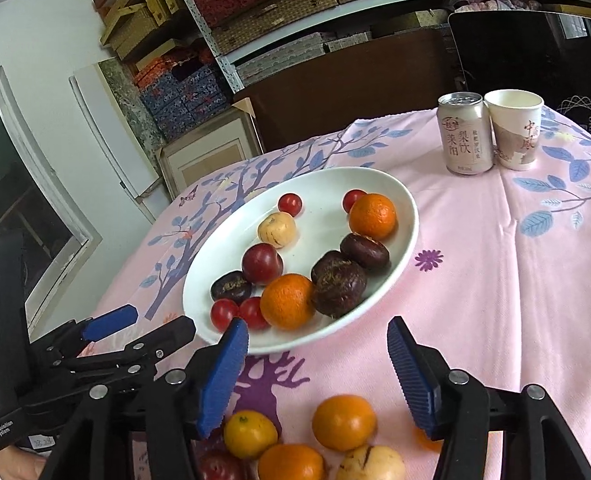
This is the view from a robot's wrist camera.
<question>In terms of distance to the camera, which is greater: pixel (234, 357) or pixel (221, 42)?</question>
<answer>pixel (221, 42)</answer>
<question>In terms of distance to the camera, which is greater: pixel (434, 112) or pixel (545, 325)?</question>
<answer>pixel (434, 112)</answer>
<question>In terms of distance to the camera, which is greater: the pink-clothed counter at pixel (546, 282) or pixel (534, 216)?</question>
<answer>pixel (534, 216)</answer>
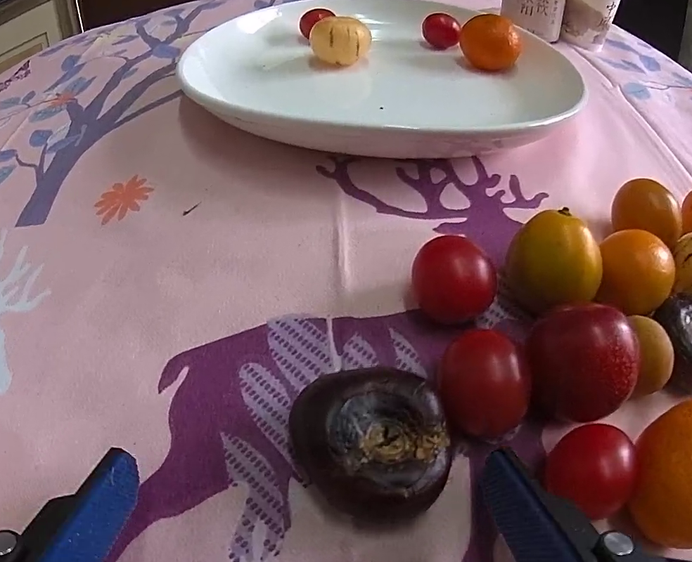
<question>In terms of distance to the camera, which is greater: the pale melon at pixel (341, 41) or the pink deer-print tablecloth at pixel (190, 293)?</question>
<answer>the pale melon</answer>
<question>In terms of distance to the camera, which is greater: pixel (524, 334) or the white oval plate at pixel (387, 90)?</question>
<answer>the white oval plate at pixel (387, 90)</answer>
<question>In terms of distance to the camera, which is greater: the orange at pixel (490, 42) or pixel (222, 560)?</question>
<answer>the orange at pixel (490, 42)</answer>
